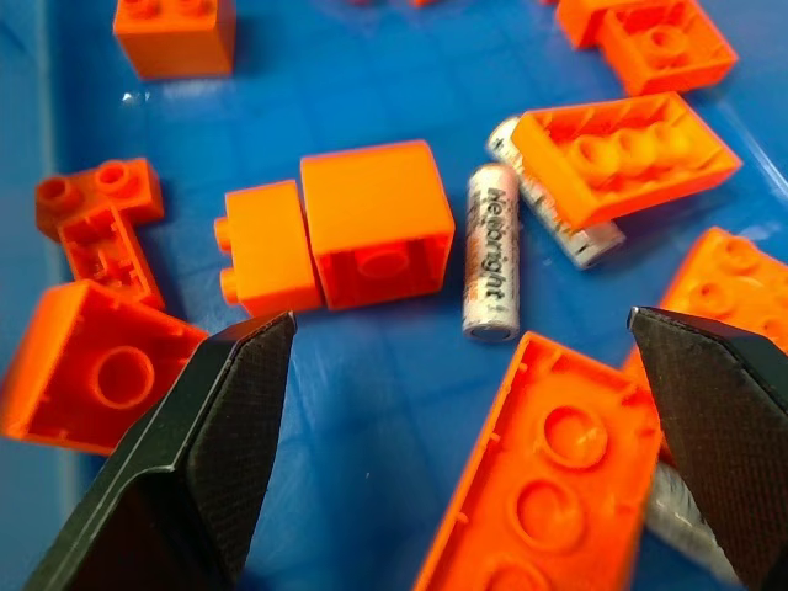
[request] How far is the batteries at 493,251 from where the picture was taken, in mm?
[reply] Approx. 128 mm.
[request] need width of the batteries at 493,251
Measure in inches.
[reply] Approx. 0.6 in.
